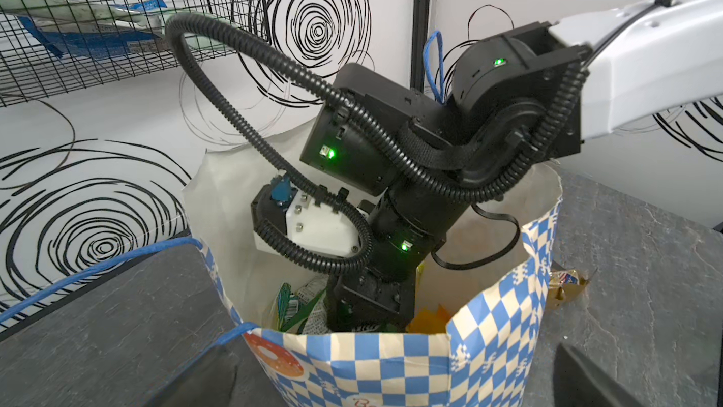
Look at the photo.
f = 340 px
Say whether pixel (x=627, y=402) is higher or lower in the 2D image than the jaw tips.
lower

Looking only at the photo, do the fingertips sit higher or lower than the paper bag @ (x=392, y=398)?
higher

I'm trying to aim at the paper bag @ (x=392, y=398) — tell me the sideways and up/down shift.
right by 0.000 metres; down by 0.091 metres

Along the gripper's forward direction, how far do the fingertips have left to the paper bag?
0.046 metres

